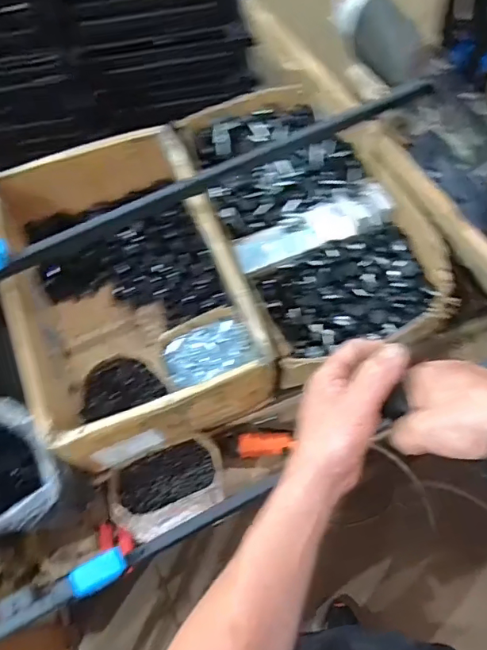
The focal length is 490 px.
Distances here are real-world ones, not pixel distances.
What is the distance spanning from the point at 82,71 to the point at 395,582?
1.741m

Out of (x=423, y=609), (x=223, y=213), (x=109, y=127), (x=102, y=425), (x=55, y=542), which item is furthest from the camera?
(x=109, y=127)

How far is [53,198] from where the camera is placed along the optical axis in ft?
3.159

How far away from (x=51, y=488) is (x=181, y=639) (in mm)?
442

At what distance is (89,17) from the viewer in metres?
1.506

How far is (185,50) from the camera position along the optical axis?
1641 millimetres

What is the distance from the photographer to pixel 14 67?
1664 millimetres

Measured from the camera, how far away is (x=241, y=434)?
2.909ft

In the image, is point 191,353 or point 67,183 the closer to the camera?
point 191,353

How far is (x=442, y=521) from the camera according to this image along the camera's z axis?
1.277 metres

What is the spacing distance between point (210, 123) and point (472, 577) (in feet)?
4.253

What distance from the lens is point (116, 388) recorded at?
836 millimetres

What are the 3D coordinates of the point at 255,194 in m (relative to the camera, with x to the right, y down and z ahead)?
(0.026, -0.251, 0.986)

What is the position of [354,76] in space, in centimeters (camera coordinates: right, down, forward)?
(23.6, -51.9, 107.1)

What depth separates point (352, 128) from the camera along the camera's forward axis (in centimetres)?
95.3

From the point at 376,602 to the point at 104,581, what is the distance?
0.988 metres

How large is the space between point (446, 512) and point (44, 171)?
49.38 inches

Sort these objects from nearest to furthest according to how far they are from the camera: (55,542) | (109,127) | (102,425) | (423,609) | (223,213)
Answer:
1. (102,425)
2. (55,542)
3. (223,213)
4. (423,609)
5. (109,127)

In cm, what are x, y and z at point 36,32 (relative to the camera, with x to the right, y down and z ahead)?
(-59.3, -83.7, 152.9)

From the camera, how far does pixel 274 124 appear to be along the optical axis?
3.455 feet

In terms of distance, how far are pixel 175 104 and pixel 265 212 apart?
0.977 meters

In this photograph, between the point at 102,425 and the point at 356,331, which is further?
the point at 356,331

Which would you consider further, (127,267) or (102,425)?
(127,267)
